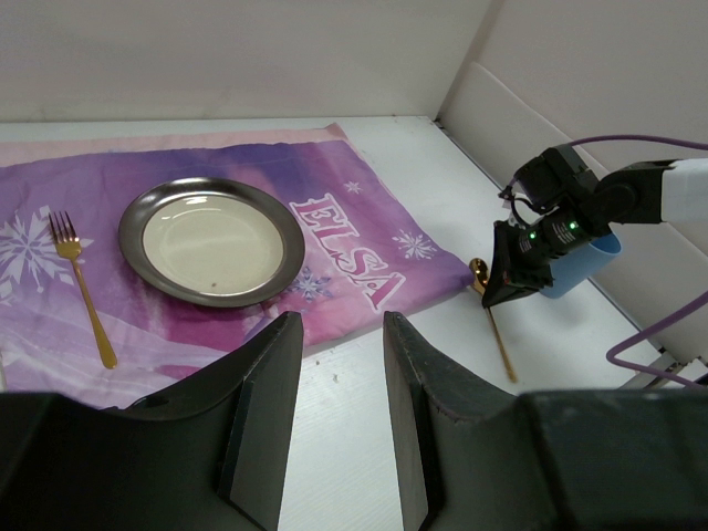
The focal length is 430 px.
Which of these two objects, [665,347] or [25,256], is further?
[665,347]

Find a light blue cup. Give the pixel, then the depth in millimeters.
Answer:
(586,267), 651 millimeters

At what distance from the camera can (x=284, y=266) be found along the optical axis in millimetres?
550

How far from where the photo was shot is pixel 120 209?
21.48 inches

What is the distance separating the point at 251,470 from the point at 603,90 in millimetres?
898

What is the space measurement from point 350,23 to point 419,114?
32.3 centimetres

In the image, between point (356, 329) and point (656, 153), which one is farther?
point (656, 153)

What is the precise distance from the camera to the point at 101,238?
1.672ft

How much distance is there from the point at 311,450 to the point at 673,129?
0.739 m

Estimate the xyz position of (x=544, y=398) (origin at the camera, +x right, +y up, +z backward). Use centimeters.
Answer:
(1.5, -1.0, -3.4)

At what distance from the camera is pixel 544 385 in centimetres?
59.1

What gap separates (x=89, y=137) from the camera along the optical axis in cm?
61.8

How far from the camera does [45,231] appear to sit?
0.489 m

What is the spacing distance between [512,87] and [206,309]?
77.8 cm

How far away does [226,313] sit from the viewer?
49.0cm

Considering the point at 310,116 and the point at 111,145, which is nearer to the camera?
the point at 111,145

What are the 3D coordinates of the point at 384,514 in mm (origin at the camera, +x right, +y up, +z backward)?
(26, -236, -416)

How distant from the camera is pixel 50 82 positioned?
580 mm
